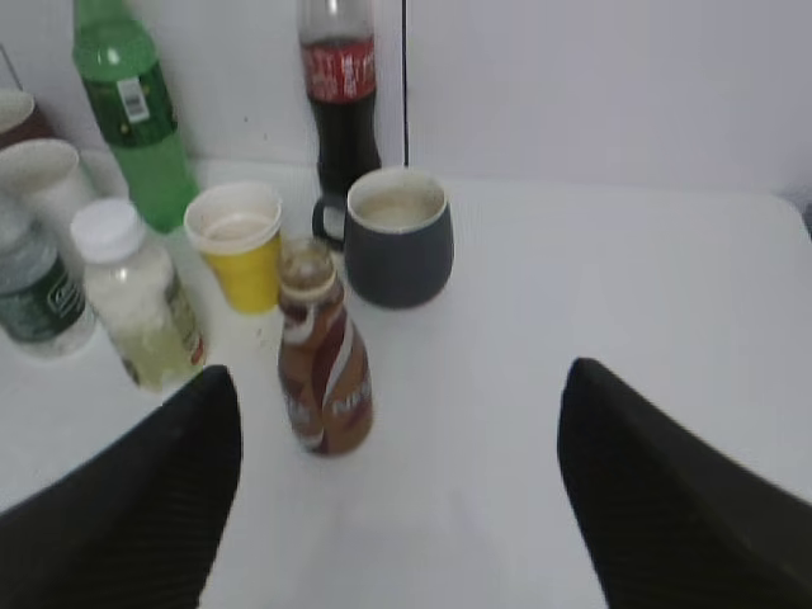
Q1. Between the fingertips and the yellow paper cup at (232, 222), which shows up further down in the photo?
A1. the fingertips

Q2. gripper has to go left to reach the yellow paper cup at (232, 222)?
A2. yes

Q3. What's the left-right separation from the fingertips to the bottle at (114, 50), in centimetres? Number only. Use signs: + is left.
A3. +20.3

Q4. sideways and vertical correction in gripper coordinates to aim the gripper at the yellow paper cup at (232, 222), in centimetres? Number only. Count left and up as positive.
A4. +12.5, -8.5

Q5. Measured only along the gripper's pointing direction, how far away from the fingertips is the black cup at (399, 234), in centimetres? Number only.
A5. 31.4

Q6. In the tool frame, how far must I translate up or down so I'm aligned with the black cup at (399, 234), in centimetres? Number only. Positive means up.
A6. -7.8

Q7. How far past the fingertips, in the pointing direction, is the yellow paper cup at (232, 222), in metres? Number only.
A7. 0.362

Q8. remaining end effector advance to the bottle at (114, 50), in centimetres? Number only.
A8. 39.5

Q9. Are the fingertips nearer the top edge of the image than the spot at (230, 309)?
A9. no

